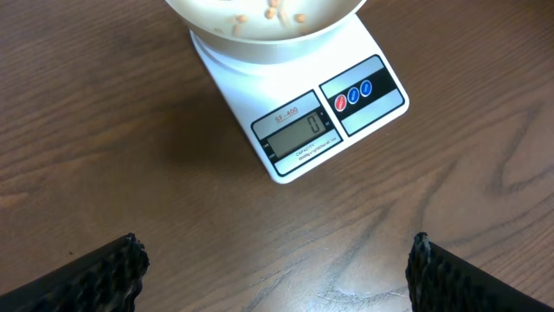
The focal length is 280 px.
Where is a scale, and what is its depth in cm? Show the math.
Pixel: (322, 120)
Endpoints: (233, 112), (368, 32)
Apparent size = sqrt((368 - 233)^2 + (112 - 32)^2) = 157 px
Real size: about 15.1 cm
Distance from the camera = focal length * real size / apparent size = 280 * 15.1 / 157 = 26.9 cm
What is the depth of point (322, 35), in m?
0.183
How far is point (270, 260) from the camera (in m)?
0.249
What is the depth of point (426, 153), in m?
0.272
